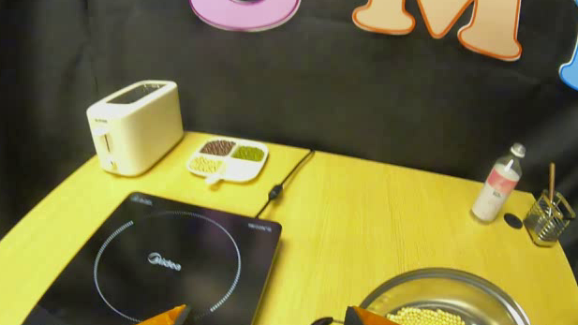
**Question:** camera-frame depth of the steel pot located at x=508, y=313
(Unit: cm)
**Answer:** 25.7 centimeters

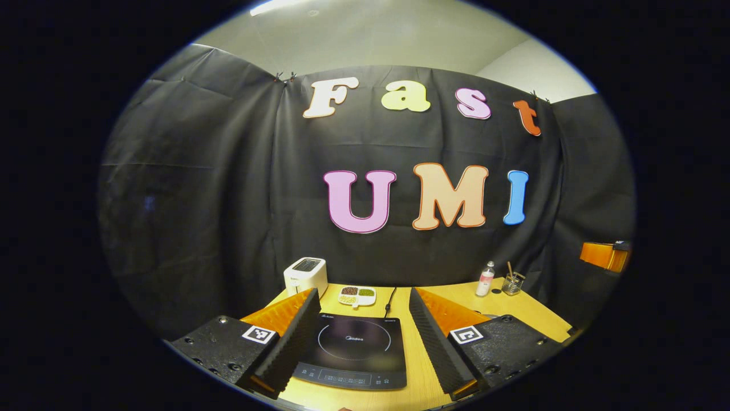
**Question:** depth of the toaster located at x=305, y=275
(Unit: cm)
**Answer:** 59.1 centimeters

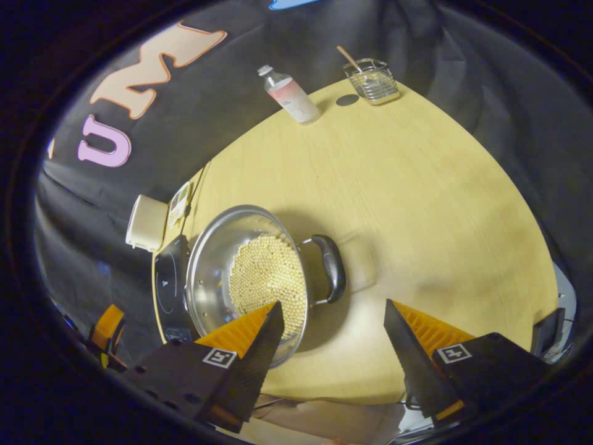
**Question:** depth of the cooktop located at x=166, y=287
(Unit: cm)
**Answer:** 45.8 centimeters

